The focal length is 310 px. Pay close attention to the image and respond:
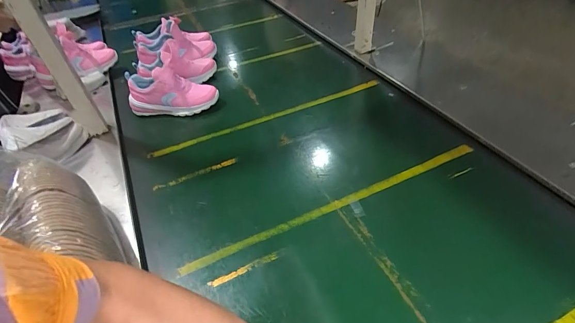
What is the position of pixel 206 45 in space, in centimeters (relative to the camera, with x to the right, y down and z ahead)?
(-28.0, -40.3, 108.0)

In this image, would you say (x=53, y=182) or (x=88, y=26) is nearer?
(x=53, y=182)

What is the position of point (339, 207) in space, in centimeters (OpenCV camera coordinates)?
(10.8, 9.5, 64.4)

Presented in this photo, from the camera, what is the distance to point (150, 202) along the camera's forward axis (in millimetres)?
672

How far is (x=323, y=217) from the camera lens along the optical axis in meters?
0.634

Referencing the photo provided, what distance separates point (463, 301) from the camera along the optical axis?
0.500m

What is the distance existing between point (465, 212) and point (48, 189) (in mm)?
730

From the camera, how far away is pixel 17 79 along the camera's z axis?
1.001 metres

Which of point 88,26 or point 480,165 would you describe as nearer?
point 480,165

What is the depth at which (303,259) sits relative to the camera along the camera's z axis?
557mm

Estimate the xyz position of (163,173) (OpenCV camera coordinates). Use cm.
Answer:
(-29.6, 2.8, 74.7)

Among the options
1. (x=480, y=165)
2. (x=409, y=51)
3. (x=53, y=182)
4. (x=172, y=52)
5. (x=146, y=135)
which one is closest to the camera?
(x=53, y=182)

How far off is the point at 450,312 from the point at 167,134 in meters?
0.873

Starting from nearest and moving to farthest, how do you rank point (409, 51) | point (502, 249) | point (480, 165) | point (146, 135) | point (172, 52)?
point (502, 249), point (480, 165), point (172, 52), point (146, 135), point (409, 51)

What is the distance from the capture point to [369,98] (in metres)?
0.921

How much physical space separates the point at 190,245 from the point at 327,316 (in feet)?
0.930

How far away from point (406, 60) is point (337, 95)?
399 mm

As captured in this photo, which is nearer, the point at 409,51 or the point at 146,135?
the point at 146,135

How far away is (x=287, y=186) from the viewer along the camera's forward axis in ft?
2.301

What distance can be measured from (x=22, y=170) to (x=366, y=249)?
577 mm

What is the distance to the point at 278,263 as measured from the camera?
1.834 ft

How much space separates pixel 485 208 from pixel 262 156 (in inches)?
19.39

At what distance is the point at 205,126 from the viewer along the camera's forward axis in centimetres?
91.3
